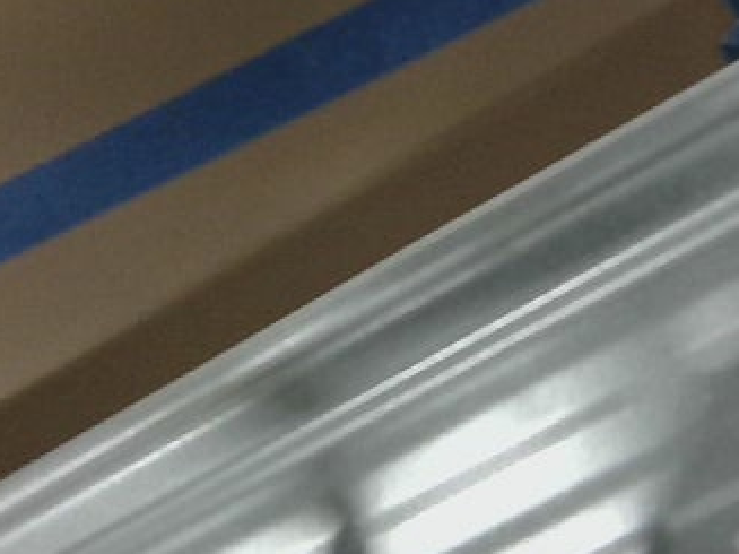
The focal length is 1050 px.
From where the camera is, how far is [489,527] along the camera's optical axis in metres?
0.151

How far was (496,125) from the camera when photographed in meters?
0.141

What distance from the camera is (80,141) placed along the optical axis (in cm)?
14.9

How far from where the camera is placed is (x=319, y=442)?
5.97 inches

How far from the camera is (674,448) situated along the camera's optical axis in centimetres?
14.5

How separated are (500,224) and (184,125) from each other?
46mm

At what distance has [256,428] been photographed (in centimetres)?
15.2

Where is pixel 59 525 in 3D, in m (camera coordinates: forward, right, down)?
(0.159, -0.046, 0.037)

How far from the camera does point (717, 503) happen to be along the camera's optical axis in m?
0.146

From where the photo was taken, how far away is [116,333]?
0.505 ft

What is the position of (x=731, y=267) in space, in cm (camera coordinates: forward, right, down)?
(13.9, 4.9, -0.1)

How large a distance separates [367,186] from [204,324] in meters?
0.031

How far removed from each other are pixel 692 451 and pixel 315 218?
0.062 m

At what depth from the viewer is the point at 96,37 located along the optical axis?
146 millimetres

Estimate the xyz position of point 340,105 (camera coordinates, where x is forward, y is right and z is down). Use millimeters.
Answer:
(143, -4, -23)

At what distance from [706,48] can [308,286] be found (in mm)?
62

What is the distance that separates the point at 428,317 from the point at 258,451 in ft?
0.105
